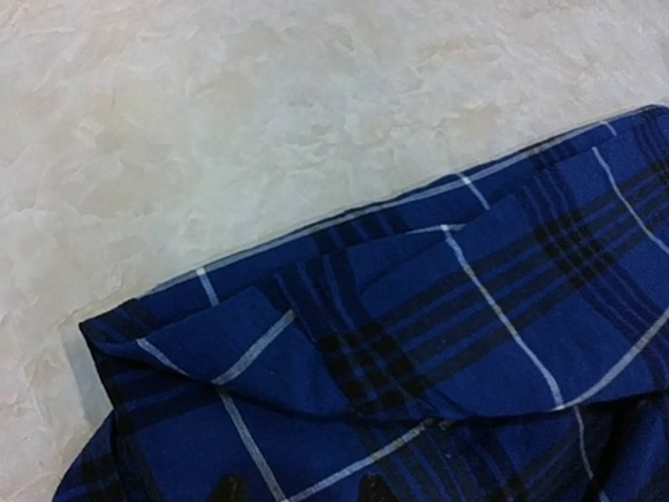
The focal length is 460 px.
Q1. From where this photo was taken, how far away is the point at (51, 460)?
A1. 13.9 centimeters

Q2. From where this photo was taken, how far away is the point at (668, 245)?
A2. 20.8 centimeters

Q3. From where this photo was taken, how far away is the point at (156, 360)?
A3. 14.6 centimeters

